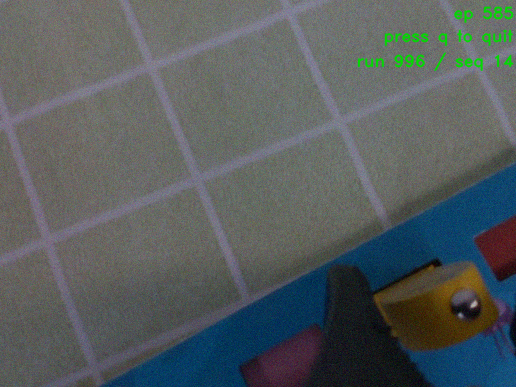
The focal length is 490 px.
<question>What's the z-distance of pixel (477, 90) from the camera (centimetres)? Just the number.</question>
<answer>15.3</answer>
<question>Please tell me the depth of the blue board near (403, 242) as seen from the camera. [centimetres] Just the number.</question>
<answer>13.8</answer>
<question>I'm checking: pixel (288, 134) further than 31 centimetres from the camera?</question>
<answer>No</answer>
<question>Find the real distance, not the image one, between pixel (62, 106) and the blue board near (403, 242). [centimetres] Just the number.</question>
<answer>11.0</answer>
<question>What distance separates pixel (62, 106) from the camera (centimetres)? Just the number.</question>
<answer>15.2</answer>
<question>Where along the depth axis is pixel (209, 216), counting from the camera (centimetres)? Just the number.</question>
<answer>14.6</answer>
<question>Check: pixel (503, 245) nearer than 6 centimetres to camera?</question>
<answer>No</answer>
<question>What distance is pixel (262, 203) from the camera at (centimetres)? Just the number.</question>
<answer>14.7</answer>
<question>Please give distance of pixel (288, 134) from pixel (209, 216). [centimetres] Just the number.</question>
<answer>3.5</answer>
